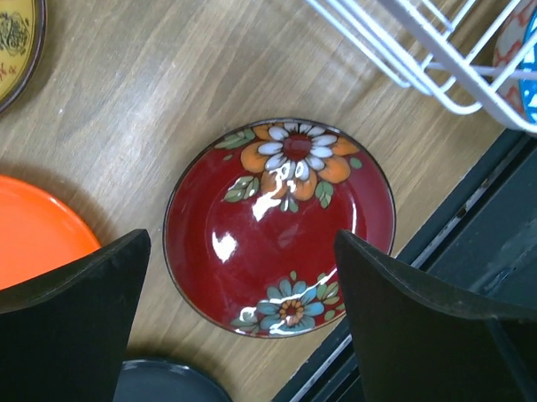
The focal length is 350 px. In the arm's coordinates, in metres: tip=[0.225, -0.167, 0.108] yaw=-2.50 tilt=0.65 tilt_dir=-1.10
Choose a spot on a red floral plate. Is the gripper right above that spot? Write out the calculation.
Red floral plate: at (260, 204)
Spot straight below the gripper: (230, 192)
Error right in the image ~ 0.020 m
Error up in the image ~ -0.010 m
Image right, in the arm's axes = (cos(yaw), sin(yaw)) = (cos(-2.50), sin(-2.50)) = (-0.801, -0.598)
Image up, in the arm's axes = (-sin(yaw), cos(yaw)) = (0.598, -0.801)
Move = error right * image right + error up * image up = 0.020 * (-0.801, -0.598) + (-0.010) * (0.598, -0.801) = (-0.022, -0.004) m
Target = tip + move = (0.225, -0.167) + (-0.022, -0.004) = (0.203, -0.171) m
Length of the move = sqrt((-0.022)**2 + (-0.004)**2) = 0.022 m
Lined up (within 0.02 m)? 0.022 >= 0.02, so no
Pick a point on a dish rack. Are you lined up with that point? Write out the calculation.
Dish rack: at (409, 67)
Spot straight below the gripper: (230, 192)
Error right in the image ~ 0.076 m
Error up in the image ~ 0.070 m
Image right, in the arm's axes = (cos(yaw), sin(yaw)) = (cos(-2.50), sin(-2.50)) = (-0.801, -0.598)
Image up, in the arm's axes = (-sin(yaw), cos(yaw)) = (0.598, -0.801)
Move = error right * image right + error up * image up = 0.076 * (-0.801, -0.598) + 0.070 * (0.598, -0.801) = (-0.019, -0.102) m
Target = tip + move = (0.225, -0.167) + (-0.019, -0.102) = (0.206, -0.269) m
Length of the move = sqrt((-0.019)**2 + (-0.102)**2) = 0.104 m
Lined up (within 0.02 m)? 0.104 >= 0.02, so no
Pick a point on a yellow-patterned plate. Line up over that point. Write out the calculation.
Yellow-patterned plate: at (8, 7)
Spot straight below the gripper: (230, 192)
Error right in the image ~ -0.119 m
Error up in the image ~ 0.110 m
Image right, in the arm's axes = (cos(yaw), sin(yaw)) = (cos(-2.50), sin(-2.50)) = (-0.801, -0.598)
Image up, in the arm's axes = (-sin(yaw), cos(yaw)) = (0.598, -0.801)
Move = error right * image right + error up * image up = -0.119 * (-0.801, -0.598) + 0.110 * (0.598, -0.801) = (0.161, -0.017) m
Target = tip + move = (0.225, -0.167) + (0.161, -0.017) = (0.386, -0.184) m
Length of the move = sqrt(0.161**2 + (-0.017)**2) = 0.162 m
Lined up before moving (within 0.02 m)? 0.162 >= 0.02, so no
